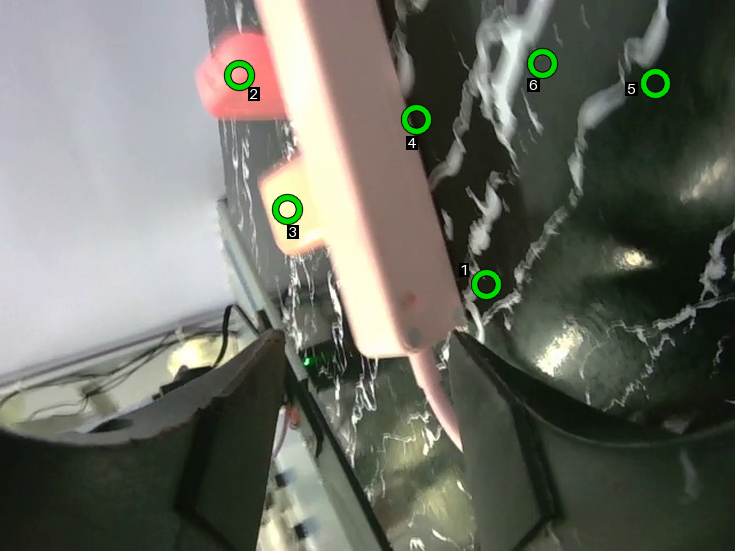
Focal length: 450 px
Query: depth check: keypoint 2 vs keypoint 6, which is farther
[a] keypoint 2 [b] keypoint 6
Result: a
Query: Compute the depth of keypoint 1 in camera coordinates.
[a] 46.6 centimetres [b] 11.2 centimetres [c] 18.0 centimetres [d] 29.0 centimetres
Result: c
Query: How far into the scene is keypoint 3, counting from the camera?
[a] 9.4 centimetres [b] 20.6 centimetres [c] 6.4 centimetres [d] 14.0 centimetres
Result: b
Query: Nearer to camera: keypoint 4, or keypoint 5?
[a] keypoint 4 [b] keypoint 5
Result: b
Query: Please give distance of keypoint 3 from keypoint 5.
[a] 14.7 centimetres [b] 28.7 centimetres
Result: a
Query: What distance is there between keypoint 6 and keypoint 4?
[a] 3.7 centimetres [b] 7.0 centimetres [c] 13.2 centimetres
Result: b
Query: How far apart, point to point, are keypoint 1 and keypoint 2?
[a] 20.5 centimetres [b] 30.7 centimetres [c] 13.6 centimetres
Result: c
